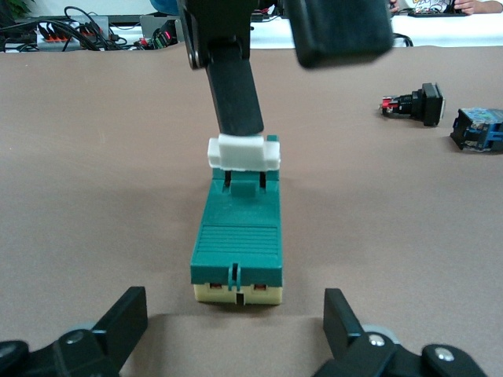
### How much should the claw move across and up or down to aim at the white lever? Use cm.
right by 0.5 centimeters / up by 8.4 centimeters

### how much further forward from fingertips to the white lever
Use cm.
1.4 centimeters

